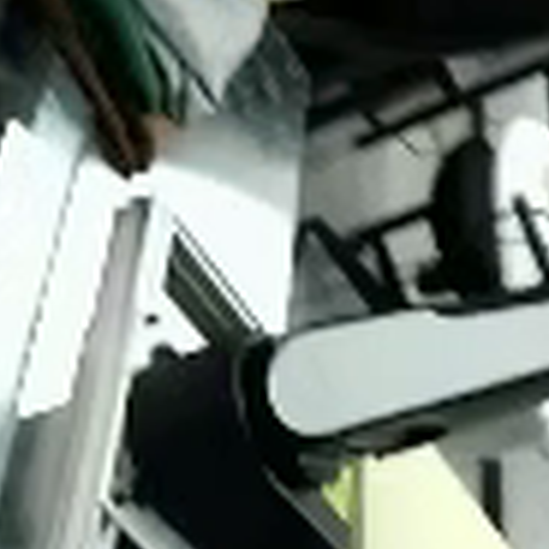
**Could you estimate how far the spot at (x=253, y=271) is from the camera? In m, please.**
The camera is 1.02 meters from the spot at (x=253, y=271).

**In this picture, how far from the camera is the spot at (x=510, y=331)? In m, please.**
The depth is 0.69 meters.

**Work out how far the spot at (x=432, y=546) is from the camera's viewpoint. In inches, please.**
Depth: 41 inches.

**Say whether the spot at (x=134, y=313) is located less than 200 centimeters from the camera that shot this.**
yep

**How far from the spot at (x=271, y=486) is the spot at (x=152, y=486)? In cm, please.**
approx 7 centimeters

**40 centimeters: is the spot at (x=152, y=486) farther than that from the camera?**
yep

